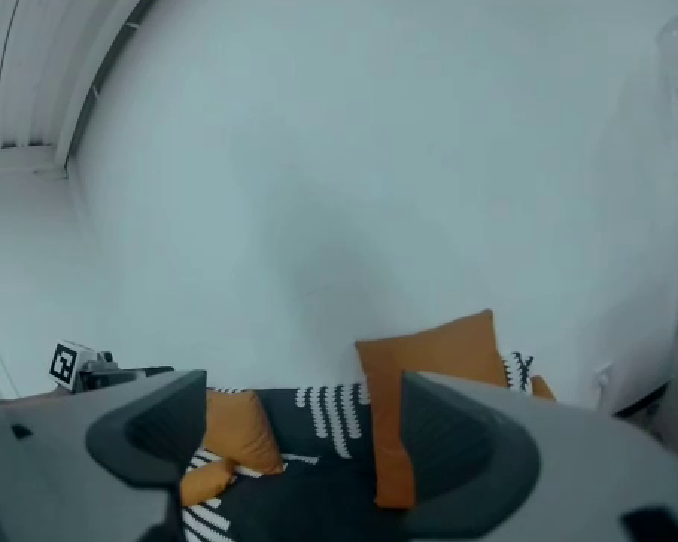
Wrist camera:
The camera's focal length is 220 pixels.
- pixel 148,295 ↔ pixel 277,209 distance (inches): 40.6
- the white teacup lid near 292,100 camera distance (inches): not found
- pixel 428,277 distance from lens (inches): 23.2
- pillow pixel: 440,341
